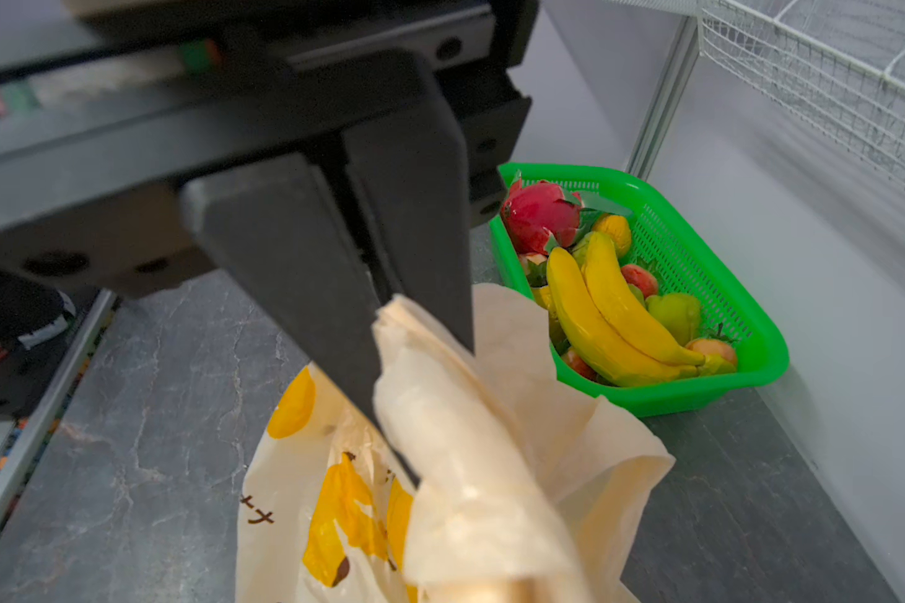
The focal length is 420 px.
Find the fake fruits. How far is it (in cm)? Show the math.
Position in the image: (609, 302)
Edges: (587, 252), (677, 369)
Size in the image = sqrt((677 - 587)^2 + (369 - 252)^2) = 148 px
True size: about 14.5 cm
Distance = focal length * true size / size in the image = 420 * 14.5 / 148 = 41.1 cm
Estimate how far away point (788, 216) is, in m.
0.503
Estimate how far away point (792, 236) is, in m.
0.499
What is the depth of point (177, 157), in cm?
6.2
